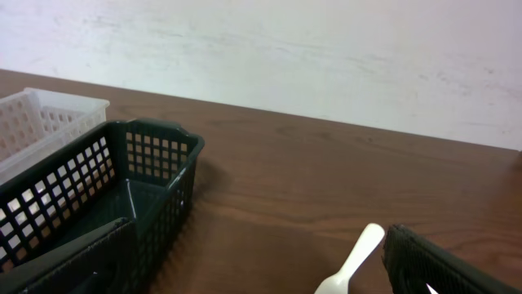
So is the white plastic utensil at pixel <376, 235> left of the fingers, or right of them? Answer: Right, that's it.
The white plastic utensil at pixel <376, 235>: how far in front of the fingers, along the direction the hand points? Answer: It's 7 in.
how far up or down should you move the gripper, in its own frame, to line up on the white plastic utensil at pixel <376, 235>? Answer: The gripper should go 6 in down.
